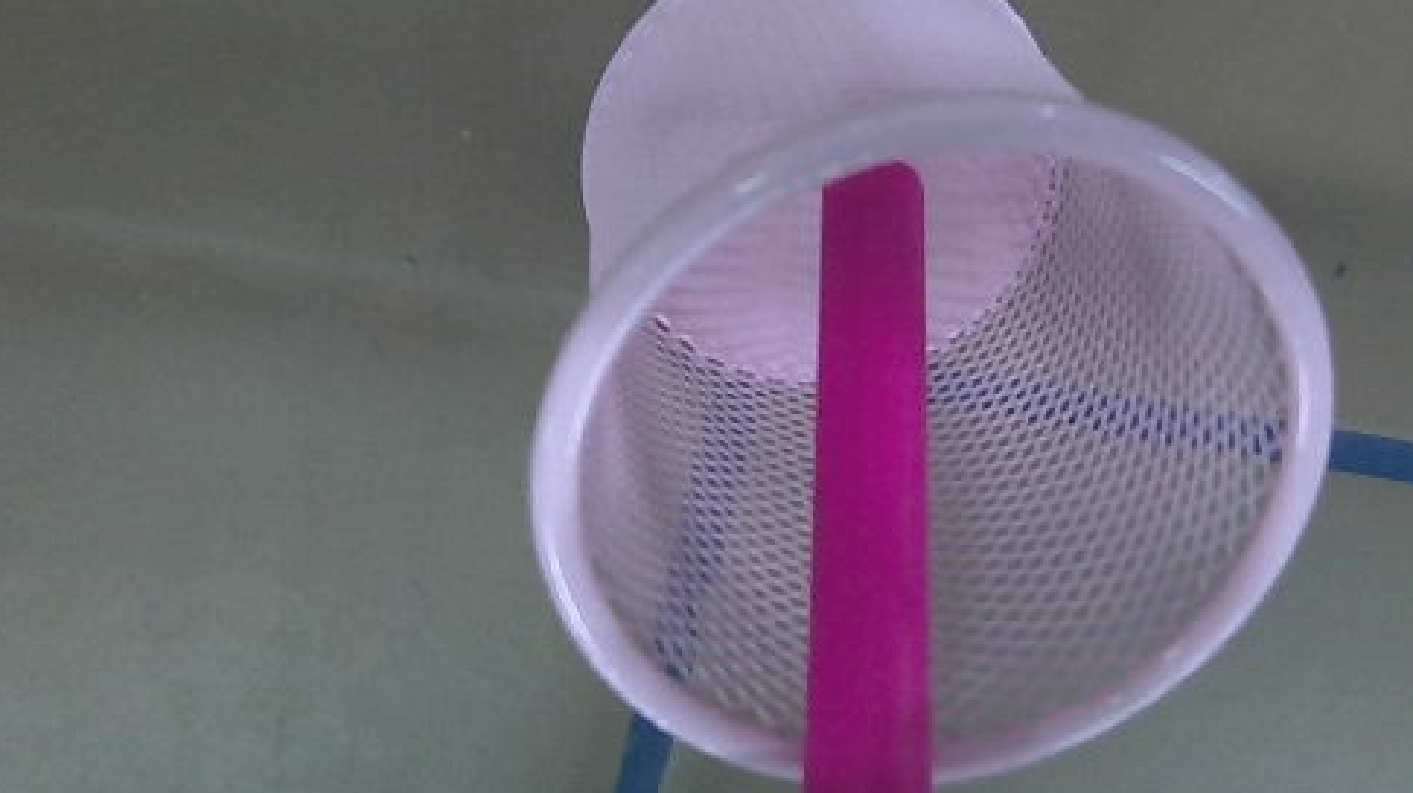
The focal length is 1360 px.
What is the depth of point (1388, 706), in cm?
33.1
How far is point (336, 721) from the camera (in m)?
0.274
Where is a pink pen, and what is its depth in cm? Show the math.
Pixel: (866, 561)
Edges: (814, 537), (927, 537)
Size in pixels = 927 - 814 = 113 px
Physical size ≈ 1.4 cm
Depth = focal length * physical size / size in pixels = 1360 * 1.4 / 113 = 16.8 cm
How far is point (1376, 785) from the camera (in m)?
0.346
